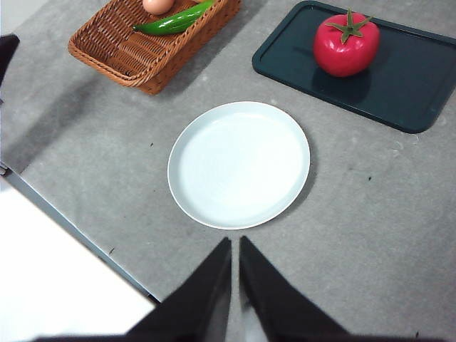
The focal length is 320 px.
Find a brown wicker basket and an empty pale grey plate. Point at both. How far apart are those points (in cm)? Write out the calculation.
Brown wicker basket: pixel (153, 43), depth ≈ 56.4 cm
Empty pale grey plate: pixel (239, 164), depth ≈ 42.2 cm
Difference in the image plane ≈ 26.0 cm
Depth difference = 56.4 - 42.2 = 14.2 cm
Distance = √(difference in the image plane² + depth difference²) = √(26.0² + 14.2²) = 29.6 cm
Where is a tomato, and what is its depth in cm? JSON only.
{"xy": [347, 44], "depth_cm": 39.8}
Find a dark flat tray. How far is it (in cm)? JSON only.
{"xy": [420, 79], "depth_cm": 42.4}
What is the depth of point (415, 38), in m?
0.46
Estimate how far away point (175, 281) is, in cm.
37.4
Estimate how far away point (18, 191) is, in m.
0.49
